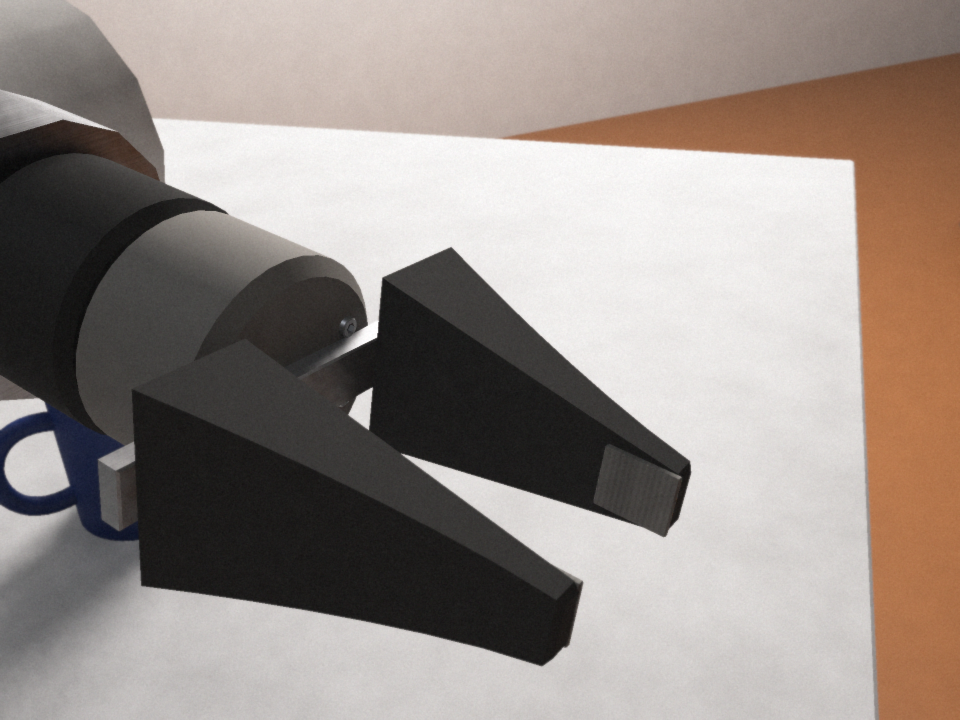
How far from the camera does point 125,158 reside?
0.901ft

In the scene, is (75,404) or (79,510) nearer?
(75,404)

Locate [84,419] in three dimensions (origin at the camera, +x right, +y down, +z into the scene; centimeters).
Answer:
(-9.3, 1.4, 24.0)

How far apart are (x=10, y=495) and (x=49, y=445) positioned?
104mm

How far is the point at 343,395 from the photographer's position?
23.9cm

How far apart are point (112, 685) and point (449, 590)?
0.320m

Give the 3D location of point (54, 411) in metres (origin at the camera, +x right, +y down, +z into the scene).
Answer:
(-0.205, 0.025, 0.491)

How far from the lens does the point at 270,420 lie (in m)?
0.185

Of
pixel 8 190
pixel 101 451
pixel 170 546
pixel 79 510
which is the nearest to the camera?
pixel 170 546

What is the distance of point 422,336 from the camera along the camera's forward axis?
0.233 m

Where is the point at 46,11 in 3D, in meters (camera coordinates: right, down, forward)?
(-0.128, -0.103, 0.302)

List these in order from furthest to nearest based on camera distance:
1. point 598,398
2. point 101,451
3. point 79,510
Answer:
point 79,510
point 101,451
point 598,398

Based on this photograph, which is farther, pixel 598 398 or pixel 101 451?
pixel 101 451

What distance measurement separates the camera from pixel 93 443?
1.615 feet

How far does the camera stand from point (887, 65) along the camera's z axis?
13.144ft

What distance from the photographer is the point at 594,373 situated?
0.648 metres

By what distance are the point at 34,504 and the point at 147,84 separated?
102.85 inches

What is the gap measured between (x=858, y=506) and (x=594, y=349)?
207mm

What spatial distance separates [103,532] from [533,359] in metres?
0.372

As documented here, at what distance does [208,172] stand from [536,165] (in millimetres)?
319

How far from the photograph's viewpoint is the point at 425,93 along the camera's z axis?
127.61 inches

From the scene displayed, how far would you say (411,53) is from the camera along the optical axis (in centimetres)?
316.2

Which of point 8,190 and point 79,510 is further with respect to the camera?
point 79,510
